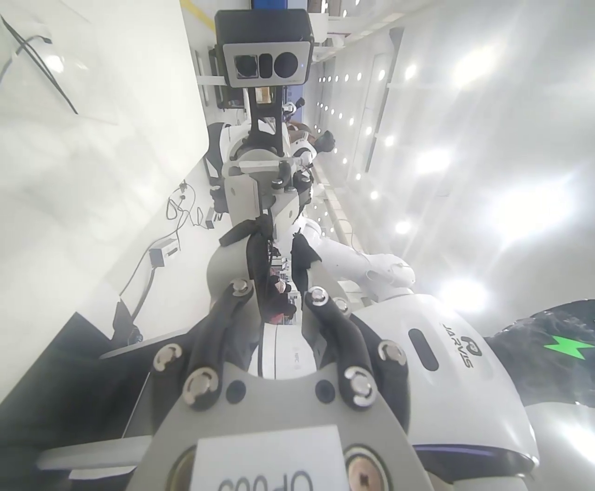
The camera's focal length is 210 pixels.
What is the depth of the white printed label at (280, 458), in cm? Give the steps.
True size ≈ 3.3 cm
Opposite edges: (195, 458), (343, 458)
Size in pixels = 343 - 195 = 148 px
Depth = focal length × true size / size in pixels = 210 × 3.3 / 148 = 4.7 cm
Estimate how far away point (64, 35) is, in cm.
22.6
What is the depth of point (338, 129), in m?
6.419
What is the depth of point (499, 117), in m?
2.884
